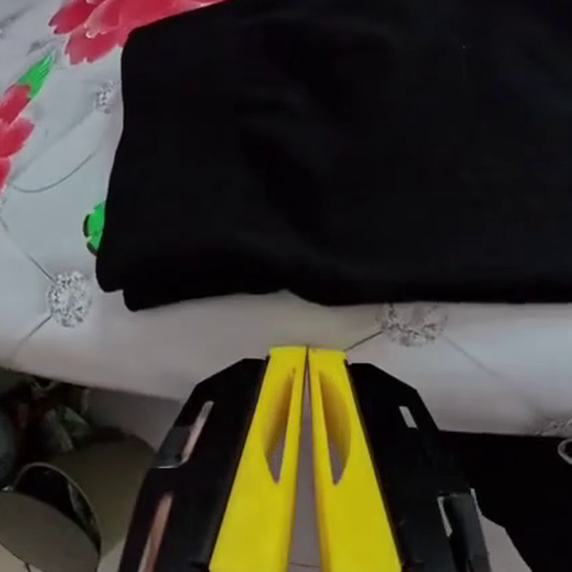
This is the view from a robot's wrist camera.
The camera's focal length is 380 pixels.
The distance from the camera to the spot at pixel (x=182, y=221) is 21 centimeters.
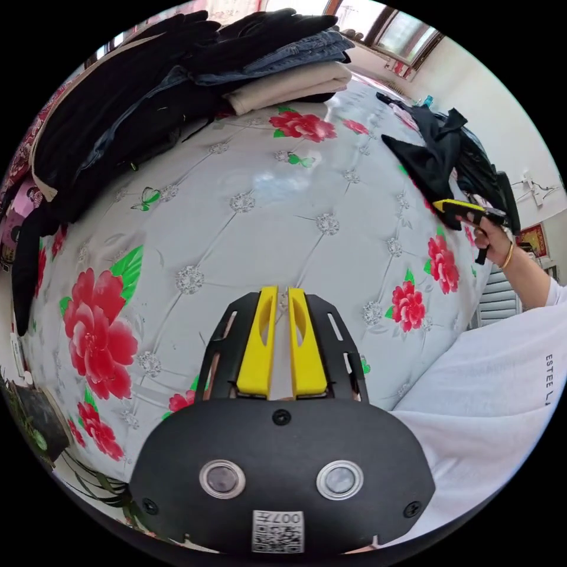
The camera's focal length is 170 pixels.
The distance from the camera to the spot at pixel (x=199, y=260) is 22 centimeters.
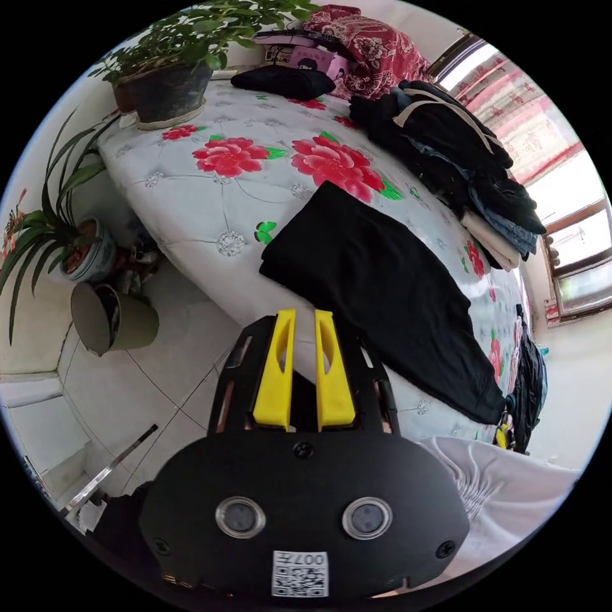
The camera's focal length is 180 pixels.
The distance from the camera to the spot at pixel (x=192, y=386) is 99 centimeters.
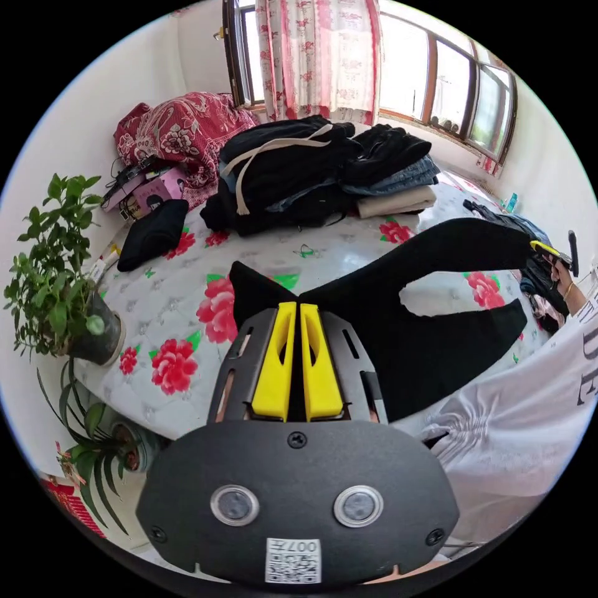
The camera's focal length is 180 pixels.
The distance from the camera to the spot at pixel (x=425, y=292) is 47 centimeters.
